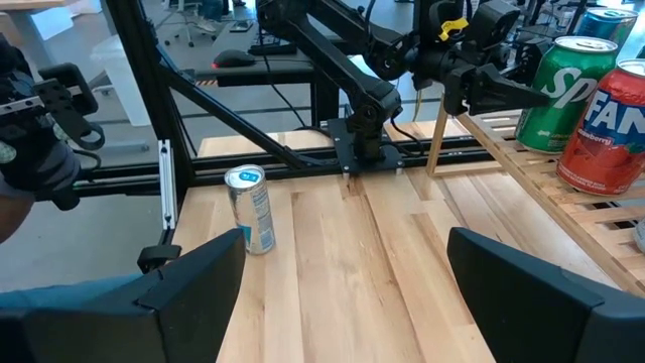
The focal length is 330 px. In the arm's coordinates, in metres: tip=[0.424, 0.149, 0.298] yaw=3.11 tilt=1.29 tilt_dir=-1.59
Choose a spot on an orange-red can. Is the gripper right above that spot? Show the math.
Orange-red can: at (601, 165)
Spot straight below the gripper: below the picture
Gap right in the picture ≈ 0.261 m
Gap up in the picture ≈ 0.188 m
Picture right, in the arm's axes = (cos(yaw), sin(yaw)) = (cos(3.11), sin(3.11)) = (-1.000, 0.032)
Picture up, in the arm's axes = (-sin(yaw), cos(yaw)) = (-0.032, -1.000)
Move = gap right × picture right + gap up × picture up = 0.261 × (-1.000, 0.032) + 0.188 × (-0.032, -1.000) = (-0.267, -0.180) m
Target = tip + move = (0.424, 0.149) + (-0.267, -0.180) = (0.157, -0.031) m
Length of the move = √((-0.267)² + (-0.180)²) = 0.322 m
Lined up (within 0.02 m)? 0.322 ≥ 0.02, so no
